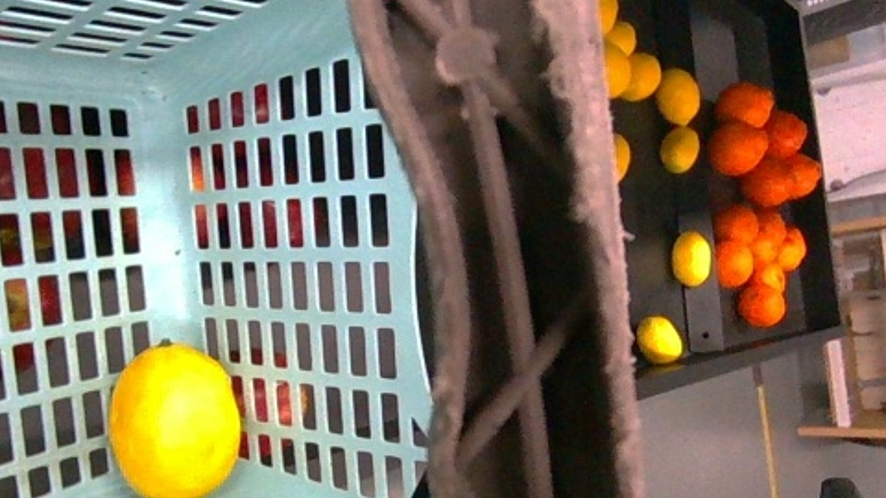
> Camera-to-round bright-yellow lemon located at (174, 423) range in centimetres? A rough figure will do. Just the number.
27
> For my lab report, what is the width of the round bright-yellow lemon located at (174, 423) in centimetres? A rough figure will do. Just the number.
6
